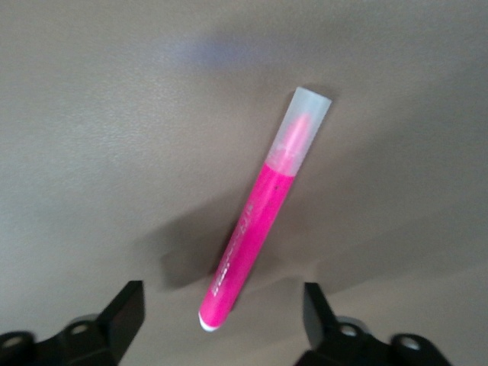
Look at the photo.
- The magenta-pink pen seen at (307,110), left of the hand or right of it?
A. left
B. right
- B
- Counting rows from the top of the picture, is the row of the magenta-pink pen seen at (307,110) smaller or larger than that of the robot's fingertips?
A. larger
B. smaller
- B
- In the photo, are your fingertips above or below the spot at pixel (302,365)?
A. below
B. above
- B
